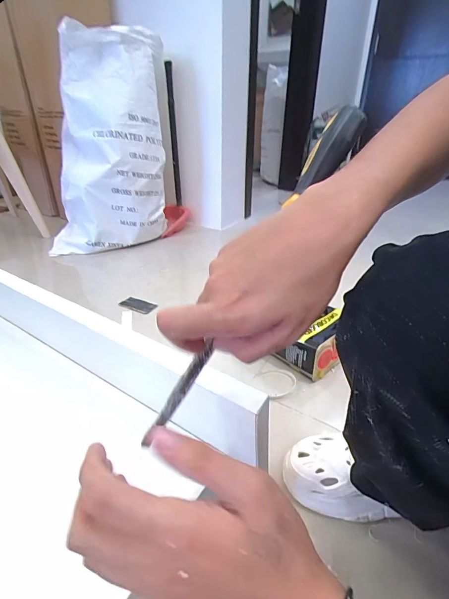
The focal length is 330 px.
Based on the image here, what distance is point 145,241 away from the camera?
1313mm

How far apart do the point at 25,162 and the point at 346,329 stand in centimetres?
180.3

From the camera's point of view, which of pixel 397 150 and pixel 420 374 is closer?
pixel 420 374

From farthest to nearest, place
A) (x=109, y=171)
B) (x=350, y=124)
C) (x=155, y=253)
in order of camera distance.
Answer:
(x=155, y=253)
(x=109, y=171)
(x=350, y=124)

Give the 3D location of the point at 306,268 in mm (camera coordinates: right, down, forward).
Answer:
(48, -18, 193)

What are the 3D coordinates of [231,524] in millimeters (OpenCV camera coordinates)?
(4, 110, 161)

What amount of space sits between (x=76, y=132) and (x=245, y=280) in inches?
47.96

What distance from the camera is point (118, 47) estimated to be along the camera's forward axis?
101.3 cm

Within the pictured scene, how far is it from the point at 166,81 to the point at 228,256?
4.475 ft

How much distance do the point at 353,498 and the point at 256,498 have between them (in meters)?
0.339

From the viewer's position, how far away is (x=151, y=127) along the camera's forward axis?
3.790 feet

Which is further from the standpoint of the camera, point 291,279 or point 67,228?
point 67,228

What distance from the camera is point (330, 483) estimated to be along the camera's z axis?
0.433 metres

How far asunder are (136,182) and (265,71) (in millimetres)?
1708

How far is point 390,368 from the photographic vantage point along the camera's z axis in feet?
0.550

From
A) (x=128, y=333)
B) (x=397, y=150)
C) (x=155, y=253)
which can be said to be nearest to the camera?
(x=397, y=150)

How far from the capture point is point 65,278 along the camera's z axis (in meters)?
1.262

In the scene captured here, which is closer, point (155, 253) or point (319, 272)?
point (319, 272)

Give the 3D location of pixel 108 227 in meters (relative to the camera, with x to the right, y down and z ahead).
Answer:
(-0.430, -0.266, 1.223)

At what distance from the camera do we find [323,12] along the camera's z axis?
6.090ft

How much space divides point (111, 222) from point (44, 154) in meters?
0.601

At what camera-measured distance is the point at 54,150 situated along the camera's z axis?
4.784ft

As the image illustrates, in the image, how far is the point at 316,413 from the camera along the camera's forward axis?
0.586 metres
